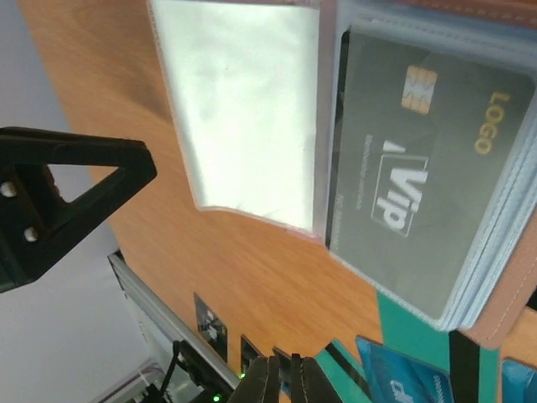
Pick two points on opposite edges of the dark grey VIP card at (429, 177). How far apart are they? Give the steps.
Real span ≈ 5.4 cm
Opposite edges: (335, 141), (489, 200)
Span in the image = √((489 - 335)² + (200 - 141)²) = 165 px
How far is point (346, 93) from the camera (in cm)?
12.5
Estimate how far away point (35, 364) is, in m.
0.650
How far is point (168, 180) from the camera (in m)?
0.300
